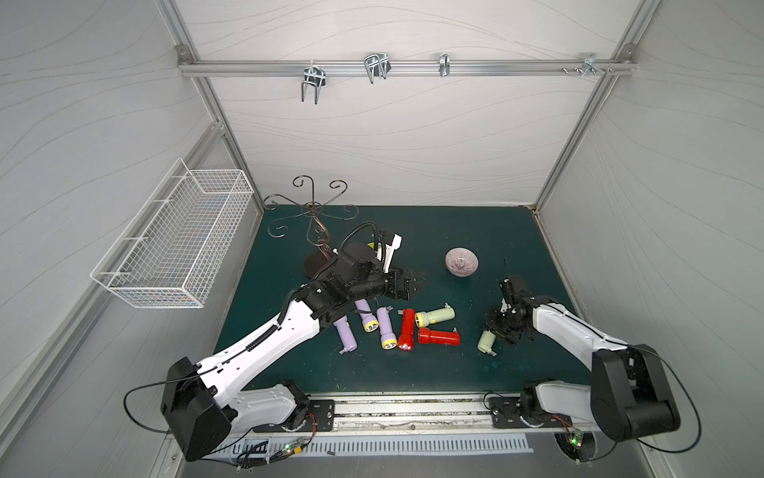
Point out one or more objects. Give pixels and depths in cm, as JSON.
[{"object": "red flashlight horizontal", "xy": [435, 337], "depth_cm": 85.0}, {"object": "red flashlight upright", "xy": [406, 339], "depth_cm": 85.7}, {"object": "pink striped bowl", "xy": [463, 262], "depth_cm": 104.6}, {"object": "copper wire jewelry stand", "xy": [318, 266], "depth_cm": 101.9}]
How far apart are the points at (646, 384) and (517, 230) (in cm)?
78.1
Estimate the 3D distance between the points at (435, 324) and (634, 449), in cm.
56.2
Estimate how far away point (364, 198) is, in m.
1.24
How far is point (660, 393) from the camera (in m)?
0.43
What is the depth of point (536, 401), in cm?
65.7
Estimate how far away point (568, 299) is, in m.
0.98
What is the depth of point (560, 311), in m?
0.59
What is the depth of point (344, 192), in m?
0.82
